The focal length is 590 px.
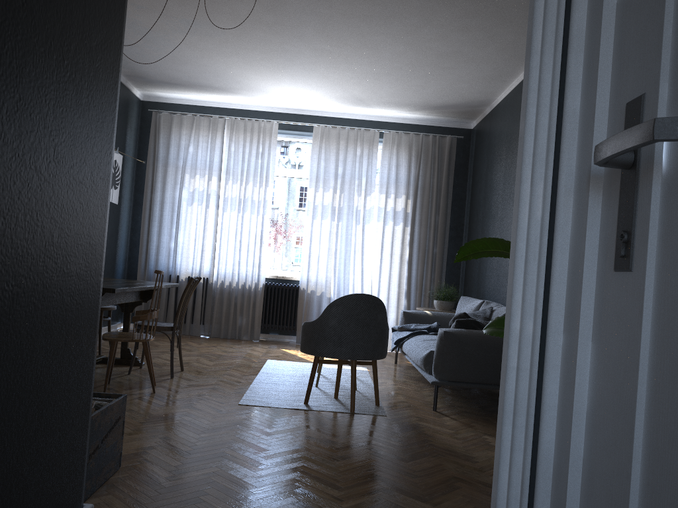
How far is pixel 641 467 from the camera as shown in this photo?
649mm

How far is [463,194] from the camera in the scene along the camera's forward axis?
7.63m

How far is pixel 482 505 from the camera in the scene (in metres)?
2.49

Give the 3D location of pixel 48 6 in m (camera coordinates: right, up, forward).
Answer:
(-0.73, 0.65, 1.48)

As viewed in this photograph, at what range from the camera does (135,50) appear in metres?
5.90

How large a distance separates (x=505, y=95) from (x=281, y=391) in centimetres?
393

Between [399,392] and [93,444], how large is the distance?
117 inches

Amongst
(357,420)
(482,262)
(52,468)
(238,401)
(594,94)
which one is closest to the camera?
(594,94)

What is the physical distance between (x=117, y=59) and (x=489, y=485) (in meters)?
2.38

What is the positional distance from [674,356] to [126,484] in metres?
2.32

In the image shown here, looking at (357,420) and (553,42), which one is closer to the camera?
(553,42)

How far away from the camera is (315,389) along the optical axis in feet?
15.1

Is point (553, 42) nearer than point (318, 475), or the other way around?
point (553, 42)

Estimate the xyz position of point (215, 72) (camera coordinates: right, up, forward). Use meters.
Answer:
(-1.34, 2.08, 6.37)

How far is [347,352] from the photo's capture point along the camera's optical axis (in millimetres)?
3954

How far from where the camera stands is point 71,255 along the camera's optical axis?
1.74m

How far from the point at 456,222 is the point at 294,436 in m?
4.92

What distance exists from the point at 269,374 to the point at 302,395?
2.80 ft

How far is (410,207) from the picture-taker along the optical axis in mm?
7400

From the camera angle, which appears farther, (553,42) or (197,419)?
(197,419)

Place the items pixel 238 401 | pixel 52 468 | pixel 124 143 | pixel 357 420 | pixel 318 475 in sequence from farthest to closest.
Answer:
pixel 124 143 → pixel 238 401 → pixel 357 420 → pixel 318 475 → pixel 52 468

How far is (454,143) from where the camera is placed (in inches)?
294

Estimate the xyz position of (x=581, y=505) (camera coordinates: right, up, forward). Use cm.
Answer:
(32, -32, 76)
